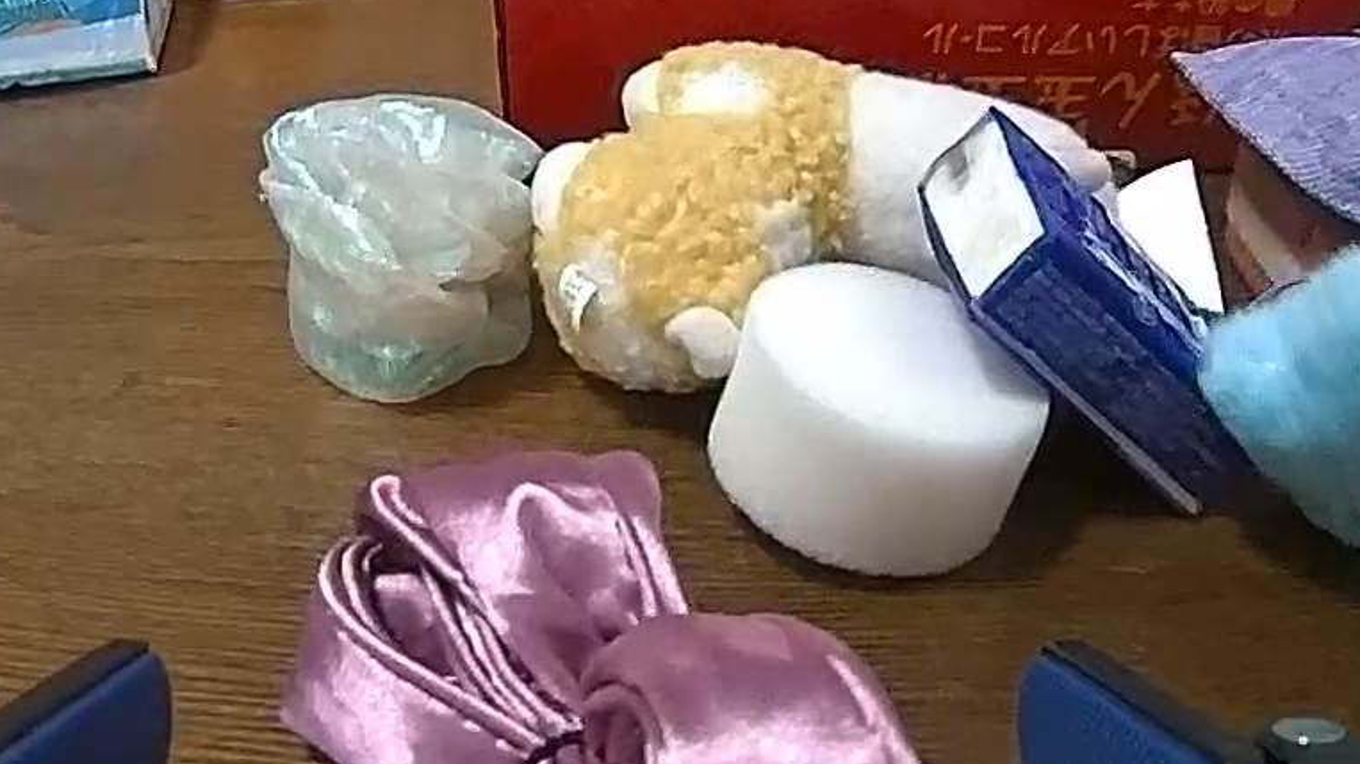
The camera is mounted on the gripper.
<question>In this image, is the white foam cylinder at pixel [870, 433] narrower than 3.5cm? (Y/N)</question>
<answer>N</answer>
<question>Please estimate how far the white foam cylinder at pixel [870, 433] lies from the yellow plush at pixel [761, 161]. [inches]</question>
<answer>roughly 3in</answer>
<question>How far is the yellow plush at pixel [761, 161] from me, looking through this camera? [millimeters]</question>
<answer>roughly 277mm</answer>
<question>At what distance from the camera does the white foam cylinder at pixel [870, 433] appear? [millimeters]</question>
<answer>roughly 221mm</answer>
